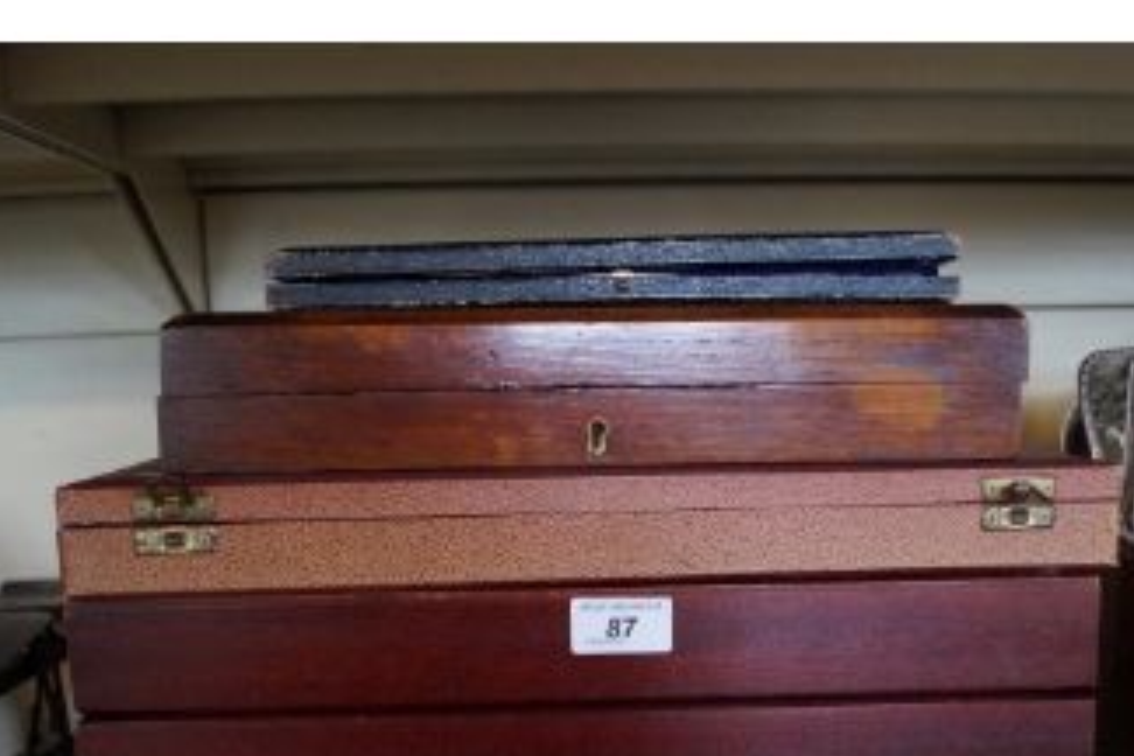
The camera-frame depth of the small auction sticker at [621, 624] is 59 cm.
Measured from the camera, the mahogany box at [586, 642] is 59 cm away.
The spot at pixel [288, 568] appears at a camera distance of 58 cm.
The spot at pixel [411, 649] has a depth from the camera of 59 cm.
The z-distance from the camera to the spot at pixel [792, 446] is 60 cm.
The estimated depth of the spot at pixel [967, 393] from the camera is 60 cm.
